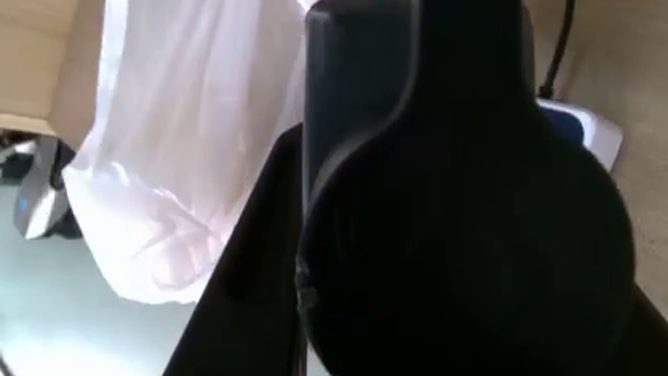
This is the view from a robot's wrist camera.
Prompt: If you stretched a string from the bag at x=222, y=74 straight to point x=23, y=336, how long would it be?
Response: 230.3 centimeters

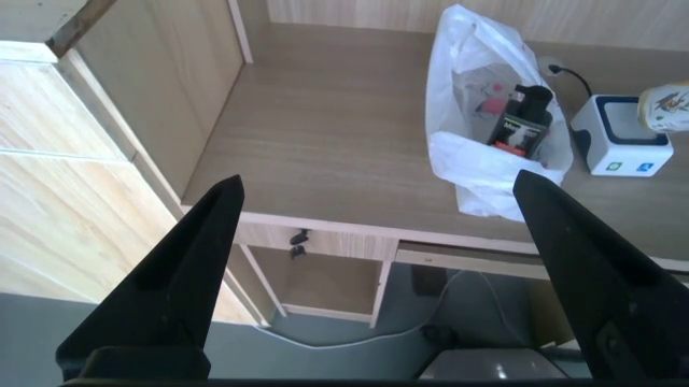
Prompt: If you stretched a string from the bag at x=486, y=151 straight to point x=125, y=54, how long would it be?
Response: 40.1 centimeters

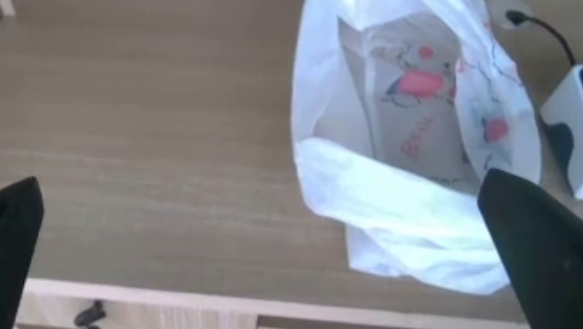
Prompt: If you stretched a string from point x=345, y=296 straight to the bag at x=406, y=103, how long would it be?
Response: 23.1 centimeters

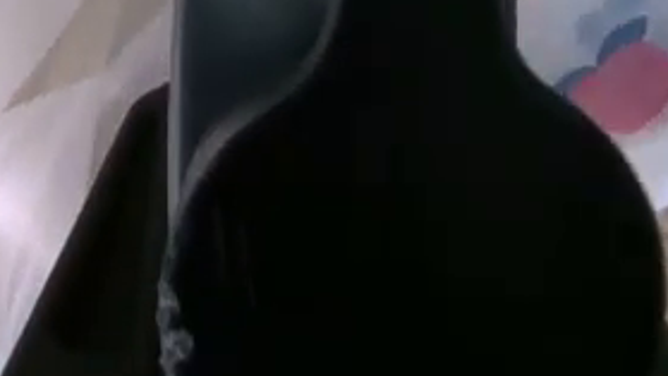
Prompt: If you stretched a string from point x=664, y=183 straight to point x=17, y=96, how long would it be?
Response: 15.7 centimeters

